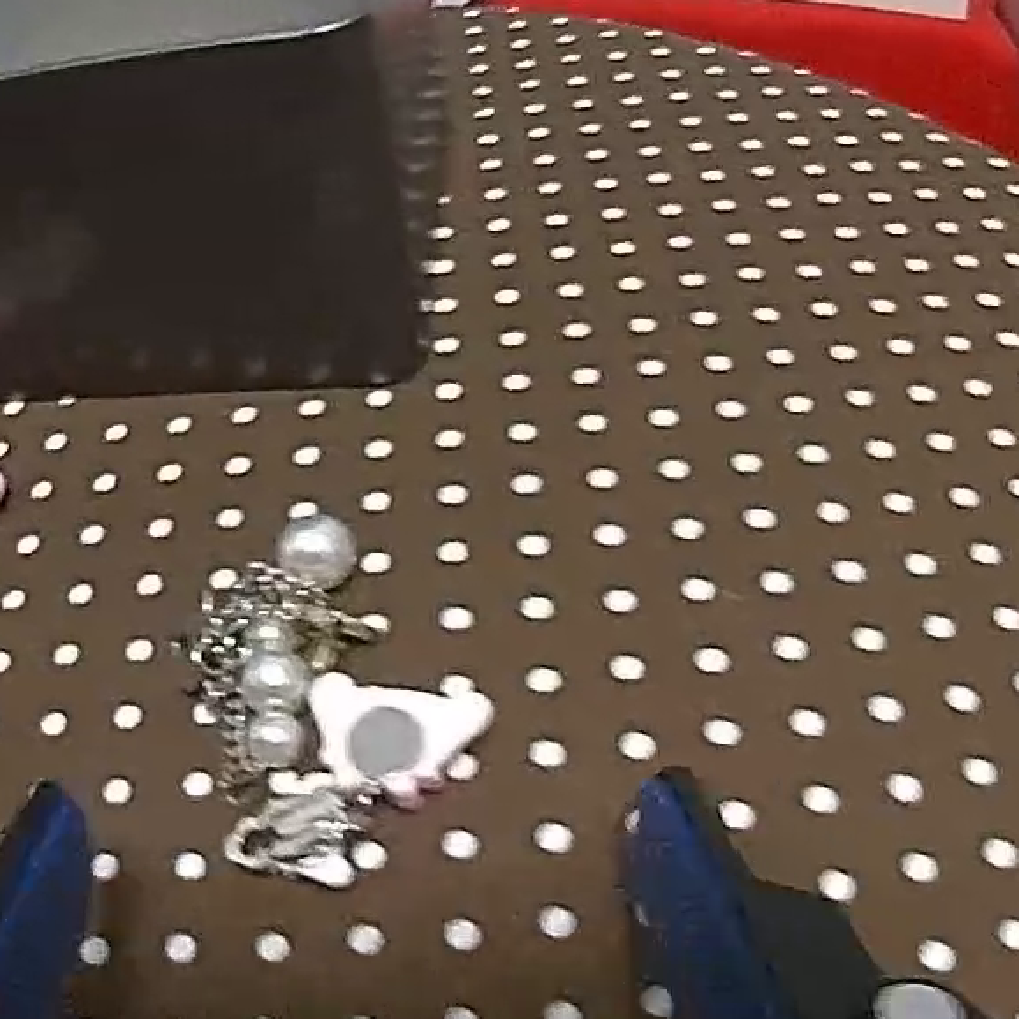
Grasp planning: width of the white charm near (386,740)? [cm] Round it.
2 centimeters

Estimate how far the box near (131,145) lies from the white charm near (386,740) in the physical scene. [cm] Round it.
10 centimeters

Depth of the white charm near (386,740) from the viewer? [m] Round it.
0.14 meters

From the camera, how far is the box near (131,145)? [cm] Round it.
16 centimeters

